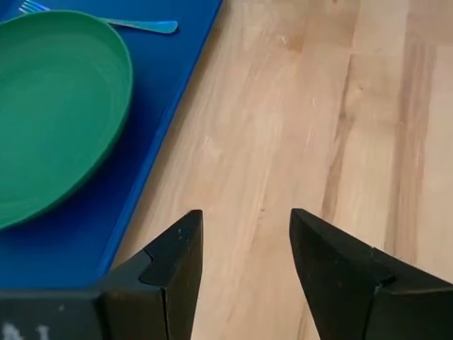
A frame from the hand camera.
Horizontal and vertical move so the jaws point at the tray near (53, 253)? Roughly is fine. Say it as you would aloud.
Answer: left: fifteen centimetres and down: ten centimetres
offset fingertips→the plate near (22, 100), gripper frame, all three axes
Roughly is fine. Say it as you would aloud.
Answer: left: twenty-three centimetres, up: two centimetres and forward: twenty-five centimetres
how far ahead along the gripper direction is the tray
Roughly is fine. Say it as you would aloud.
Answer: thirteen centimetres
